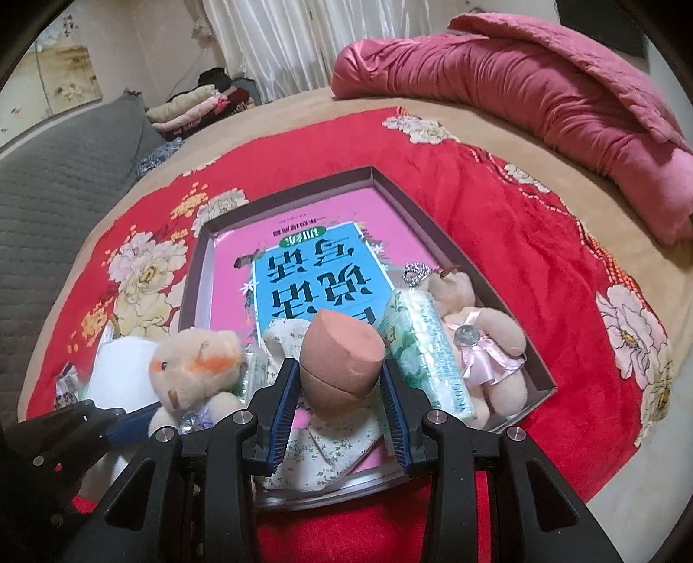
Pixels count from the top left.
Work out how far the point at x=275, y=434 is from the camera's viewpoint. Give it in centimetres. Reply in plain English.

From the lens, the point at x=275, y=434 is about 7.3 cm away.

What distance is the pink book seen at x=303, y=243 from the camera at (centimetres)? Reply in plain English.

The estimated depth of the pink book seen at x=303, y=243 from the camera is 26.7 cm.

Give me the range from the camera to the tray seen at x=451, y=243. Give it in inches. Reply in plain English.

The estimated depth of the tray seen at x=451, y=243 from the camera is 7.5 in.

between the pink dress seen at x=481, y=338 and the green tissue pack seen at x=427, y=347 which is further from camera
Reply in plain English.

Looking at the pink dress seen at x=481, y=338 and the green tissue pack seen at x=427, y=347, the one further back is the pink dress.

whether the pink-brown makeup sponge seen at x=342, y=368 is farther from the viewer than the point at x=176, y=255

no

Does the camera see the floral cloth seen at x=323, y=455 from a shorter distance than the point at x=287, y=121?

yes

